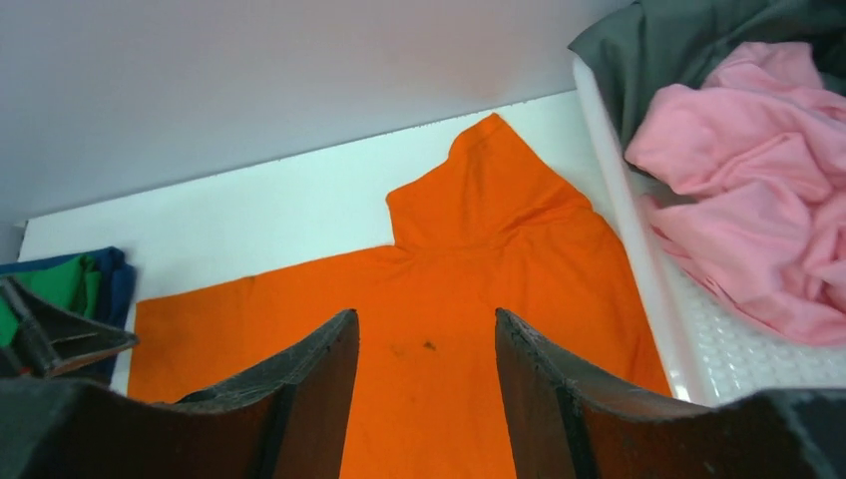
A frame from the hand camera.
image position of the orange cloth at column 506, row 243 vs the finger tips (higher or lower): Higher.
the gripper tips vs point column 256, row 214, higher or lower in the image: Lower.
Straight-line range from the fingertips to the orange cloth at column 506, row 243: 29 cm.
